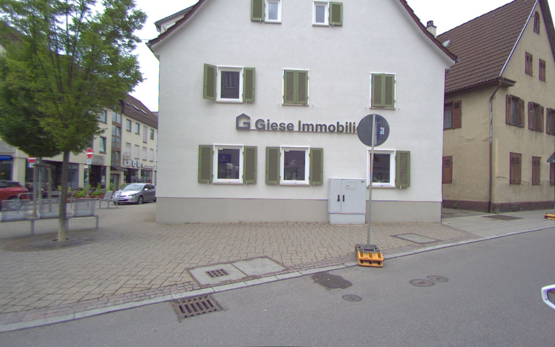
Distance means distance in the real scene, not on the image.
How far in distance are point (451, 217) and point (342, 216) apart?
462cm

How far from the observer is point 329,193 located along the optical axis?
909 centimetres

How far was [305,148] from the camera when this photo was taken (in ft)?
31.2

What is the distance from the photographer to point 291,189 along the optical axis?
30.9 ft

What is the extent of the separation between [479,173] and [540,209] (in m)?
3.87

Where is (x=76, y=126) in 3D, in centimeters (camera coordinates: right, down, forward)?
(-467, -108, 656)

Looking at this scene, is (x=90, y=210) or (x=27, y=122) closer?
(x=90, y=210)

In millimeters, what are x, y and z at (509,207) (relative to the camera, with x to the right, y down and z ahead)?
(11163, 1494, 13830)

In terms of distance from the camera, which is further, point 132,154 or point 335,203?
point 132,154

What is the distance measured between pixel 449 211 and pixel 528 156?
6.59 m

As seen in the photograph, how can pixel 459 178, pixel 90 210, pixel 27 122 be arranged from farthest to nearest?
pixel 459 178 > pixel 27 122 > pixel 90 210

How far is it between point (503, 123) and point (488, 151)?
1.77 meters

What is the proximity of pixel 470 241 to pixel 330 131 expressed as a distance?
4.92 meters

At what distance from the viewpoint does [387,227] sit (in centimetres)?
827

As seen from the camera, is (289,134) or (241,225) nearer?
(241,225)

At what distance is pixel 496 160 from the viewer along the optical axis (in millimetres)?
13335

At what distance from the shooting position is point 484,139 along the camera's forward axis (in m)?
13.4

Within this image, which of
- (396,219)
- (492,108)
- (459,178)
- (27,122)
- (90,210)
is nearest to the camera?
(90,210)

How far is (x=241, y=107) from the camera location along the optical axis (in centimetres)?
936

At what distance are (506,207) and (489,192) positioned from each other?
5.09 ft

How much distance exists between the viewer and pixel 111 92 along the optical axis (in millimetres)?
6624

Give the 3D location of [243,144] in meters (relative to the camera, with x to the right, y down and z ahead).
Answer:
(-1.17, -0.96, 9.26)

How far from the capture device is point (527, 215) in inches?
462
